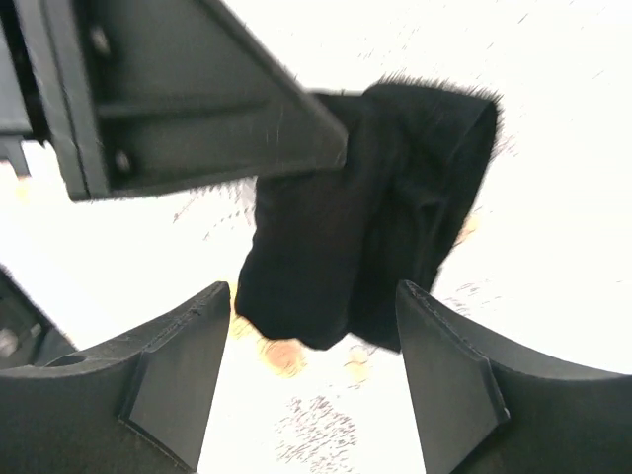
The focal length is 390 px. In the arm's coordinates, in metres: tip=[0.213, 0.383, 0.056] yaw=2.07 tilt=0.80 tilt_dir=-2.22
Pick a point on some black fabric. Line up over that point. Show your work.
Black fabric: pixel (352, 231)
Where the gripper would land: (318, 287)
Error right in the picture ≈ 0.012 m
Error up in the picture ≈ 0.023 m
Picture right, in the arm's axes = (cos(yaw), sin(yaw)) = (cos(2.07), sin(2.07)) = (-0.479, 0.878)
Picture up, in the arm's axes = (-sin(yaw), cos(yaw)) = (-0.878, -0.479)
Move = error right × picture right + error up × picture up = 0.012 × (-0.479, 0.878) + 0.023 × (-0.878, -0.479) = (-0.026, 0.000) m
Goal = tip + move = (0.213, 0.383) + (-0.026, 0.000) = (0.187, 0.383) m
Distance to move = √((-0.026)² + 0.000²) = 0.026 m
Lined up before moving (within 0.02 m)? 0.026 ≥ 0.02, so no
